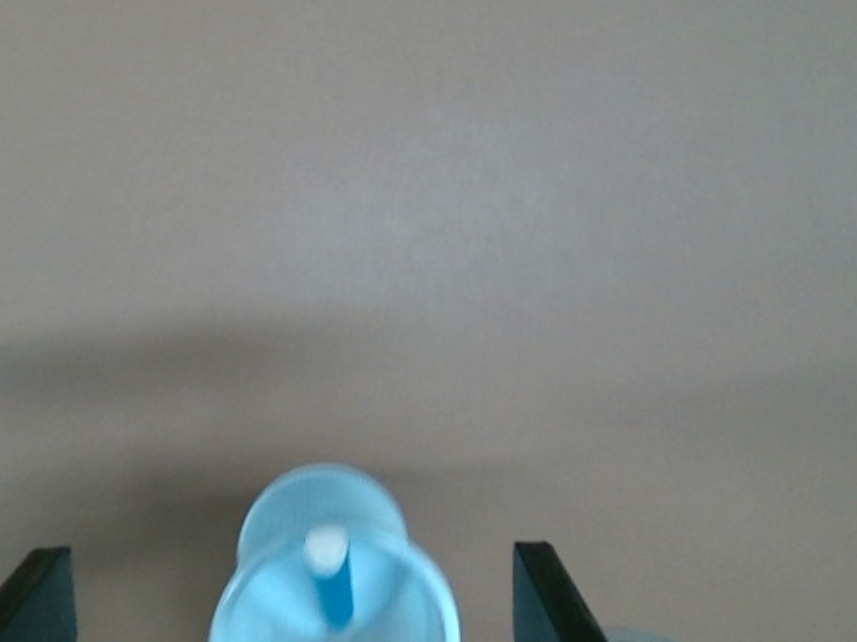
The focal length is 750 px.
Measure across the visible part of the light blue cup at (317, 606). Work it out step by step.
Real size ≈ 8.6 cm
Opposite edges: (219, 606), (455, 606)
Size in pixels = 455 - 219 = 236 px
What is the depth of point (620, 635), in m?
0.372
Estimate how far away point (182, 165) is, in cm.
36.1
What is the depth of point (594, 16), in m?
0.366
